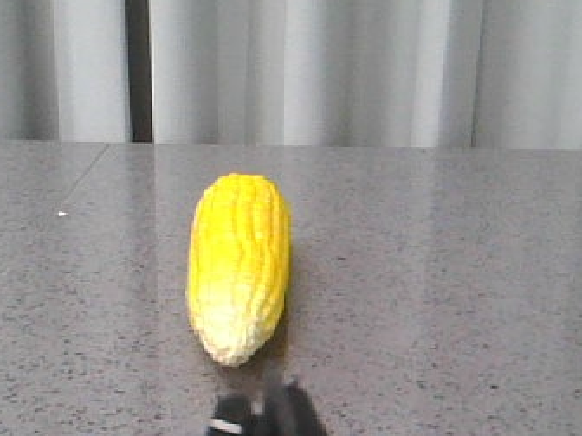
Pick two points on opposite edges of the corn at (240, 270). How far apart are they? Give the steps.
Actual size: about 4.5 cm
Opposite edges: (190, 267), (288, 273)
Size in the image = sqrt((288 - 190)^2 + (273 - 267)^2) = 98 px
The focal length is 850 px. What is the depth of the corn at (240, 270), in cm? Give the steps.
Depth = focal length * actual size / size in the image = 850 * 4.5 / 98 = 39.0 cm
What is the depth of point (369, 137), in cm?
75.2
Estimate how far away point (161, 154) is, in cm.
71.5
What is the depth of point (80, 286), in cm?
44.5
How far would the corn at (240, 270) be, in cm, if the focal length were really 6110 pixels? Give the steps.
Depth = focal length * actual size / size in the image = 6110 * 4.5 / 98 = 280.6 cm
